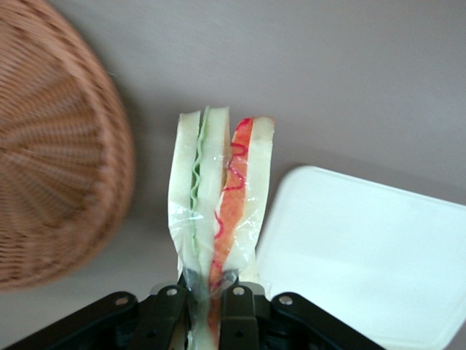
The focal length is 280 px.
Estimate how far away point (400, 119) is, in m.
0.32
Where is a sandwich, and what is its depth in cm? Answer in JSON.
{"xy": [219, 197], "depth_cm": 12.4}
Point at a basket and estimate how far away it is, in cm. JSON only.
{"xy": [51, 161], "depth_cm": 28.2}
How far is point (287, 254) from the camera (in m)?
0.37
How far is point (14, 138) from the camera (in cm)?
27.1
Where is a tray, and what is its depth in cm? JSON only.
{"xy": [372, 256], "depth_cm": 39.0}
